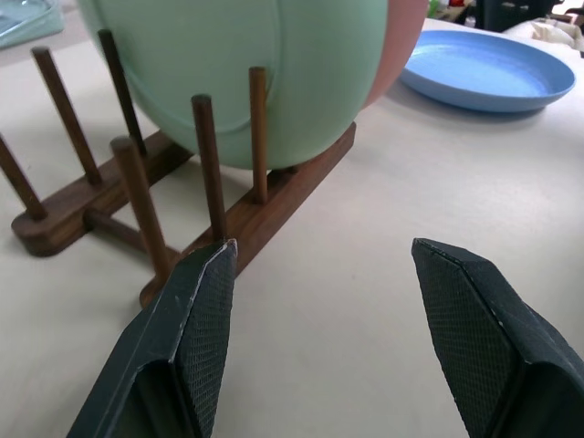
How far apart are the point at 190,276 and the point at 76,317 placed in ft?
0.433

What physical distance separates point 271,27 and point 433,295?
122mm

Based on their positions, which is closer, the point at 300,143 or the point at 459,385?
the point at 459,385

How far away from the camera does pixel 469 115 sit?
34.4 centimetres

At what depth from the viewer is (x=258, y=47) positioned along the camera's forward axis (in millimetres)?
156

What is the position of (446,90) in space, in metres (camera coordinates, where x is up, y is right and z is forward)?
(0.122, 0.144, 0.333)

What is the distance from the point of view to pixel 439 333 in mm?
89

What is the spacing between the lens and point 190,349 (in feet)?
0.212

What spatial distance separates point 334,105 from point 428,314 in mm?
108

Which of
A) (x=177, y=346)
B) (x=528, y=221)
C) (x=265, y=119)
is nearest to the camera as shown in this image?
(x=177, y=346)

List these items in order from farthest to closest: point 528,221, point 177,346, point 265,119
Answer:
point 528,221 → point 265,119 → point 177,346

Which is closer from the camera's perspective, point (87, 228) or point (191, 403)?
point (191, 403)

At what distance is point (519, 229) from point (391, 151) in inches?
4.37

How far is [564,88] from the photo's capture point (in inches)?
14.05

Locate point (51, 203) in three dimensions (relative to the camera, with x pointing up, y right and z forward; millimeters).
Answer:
(9, -135, 199)

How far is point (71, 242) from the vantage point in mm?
201

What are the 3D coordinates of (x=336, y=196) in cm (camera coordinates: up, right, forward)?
(1.7, 3.0, 24.7)

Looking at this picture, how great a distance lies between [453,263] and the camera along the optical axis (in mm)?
79

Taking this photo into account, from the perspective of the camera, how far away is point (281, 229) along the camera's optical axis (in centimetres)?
22.0

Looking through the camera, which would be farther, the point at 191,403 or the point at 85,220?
the point at 85,220

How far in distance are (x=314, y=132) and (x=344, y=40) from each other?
47mm

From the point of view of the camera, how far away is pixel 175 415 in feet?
0.204

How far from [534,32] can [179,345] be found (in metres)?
1.506
